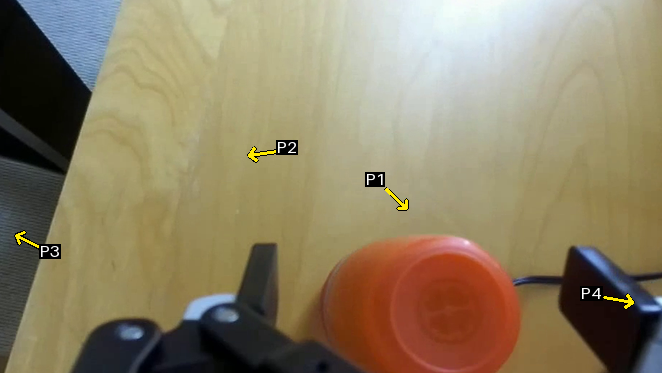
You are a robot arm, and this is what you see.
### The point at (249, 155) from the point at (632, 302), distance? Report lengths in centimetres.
23.0 centimeters

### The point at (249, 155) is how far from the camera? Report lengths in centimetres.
31.7 centimeters

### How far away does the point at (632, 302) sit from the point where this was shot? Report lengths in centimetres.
12.6 centimeters

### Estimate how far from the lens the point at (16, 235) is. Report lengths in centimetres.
99.8 centimeters

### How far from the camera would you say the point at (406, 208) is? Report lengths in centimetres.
32.0 centimeters

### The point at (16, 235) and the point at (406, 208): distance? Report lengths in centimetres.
93.9 centimeters

